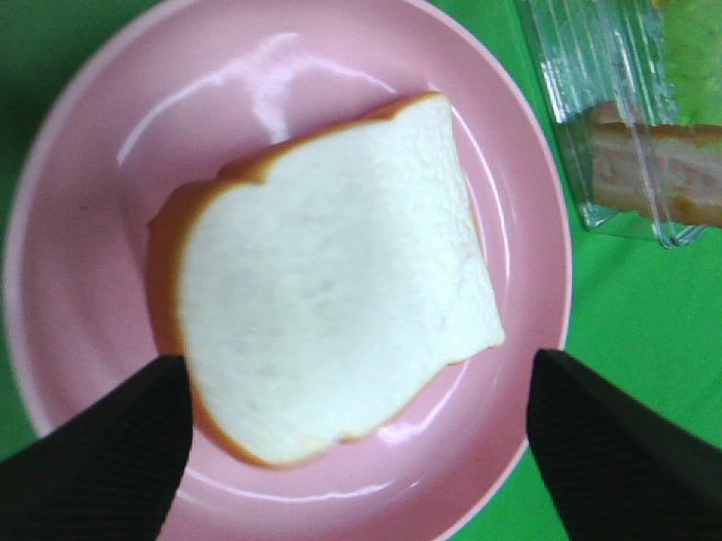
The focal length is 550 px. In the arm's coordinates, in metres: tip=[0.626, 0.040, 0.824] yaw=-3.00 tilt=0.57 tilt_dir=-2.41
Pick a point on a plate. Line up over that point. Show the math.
Plate: at (209, 81)
Where the gripper would land: (254, 331)
Gap right in the picture ≈ -0.011 m
Gap up in the picture ≈ 0.081 m
Picture right, in the arm's axes = (cos(yaw), sin(yaw)) = (cos(-3.00), sin(-3.00)) = (-0.990, -0.141)
Picture up, in the arm's axes = (-sin(yaw), cos(yaw)) = (0.141, -0.990)
Move = gap right * picture right + gap up * picture up = -0.011 * (-0.990, -0.141) + 0.081 * (0.141, -0.990) = (0.022, -0.079) m
New position = tip + move = (0.626, 0.040) + (0.022, -0.079) = (0.648, -0.039) m
Distance to move = sqrt(0.022^2 + (-0.079)^2) = 0.082 m
Lined up already (within 0.02 m)? 0.082 >= 0.02, so no
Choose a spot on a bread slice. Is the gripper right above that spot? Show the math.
Bread slice: at (319, 282)
Where the gripper would land: (254, 331)
Gap right in the picture ≈ 0.023 m
Gap up in the picture ≈ 0.015 m
Picture right, in the arm's axes = (cos(yaw), sin(yaw)) = (cos(-3.00), sin(-3.00)) = (-0.990, -0.141)
Picture up, in the arm's axes = (-sin(yaw), cos(yaw)) = (0.141, -0.990)
Move = gap right * picture right + gap up * picture up = 0.023 * (-0.990, -0.141) + 0.015 * (0.141, -0.990) = (-0.021, -0.018) m
New position = tip + move = (0.626, 0.040) + (-0.021, -0.018) = (0.605, 0.022) m
Distance to move = sqrt((-0.021)^2 + (-0.018)^2) = 0.028 m
Lined up (within 0.02 m)? 0.028 >= 0.02, so no
